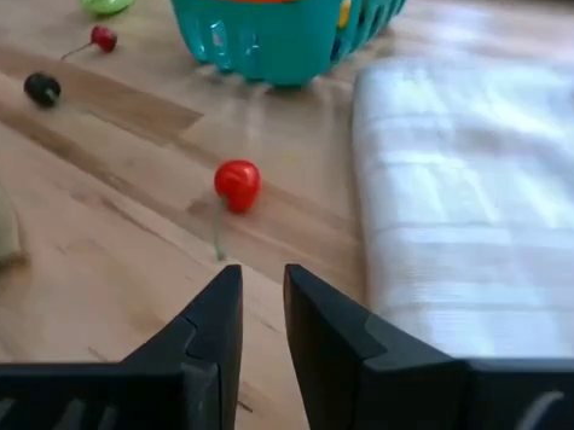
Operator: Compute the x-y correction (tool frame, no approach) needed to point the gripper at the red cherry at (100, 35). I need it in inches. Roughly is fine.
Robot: 5 inches left, 3 inches up.
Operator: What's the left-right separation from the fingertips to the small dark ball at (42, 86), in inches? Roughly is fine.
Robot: 6 inches left.
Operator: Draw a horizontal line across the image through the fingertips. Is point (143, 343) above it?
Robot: No.
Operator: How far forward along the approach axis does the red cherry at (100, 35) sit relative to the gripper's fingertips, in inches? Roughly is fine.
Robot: 11 inches.
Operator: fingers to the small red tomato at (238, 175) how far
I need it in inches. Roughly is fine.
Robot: 4 inches.
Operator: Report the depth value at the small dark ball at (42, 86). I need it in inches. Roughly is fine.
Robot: 11 inches.
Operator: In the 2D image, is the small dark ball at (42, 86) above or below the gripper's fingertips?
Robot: Above.
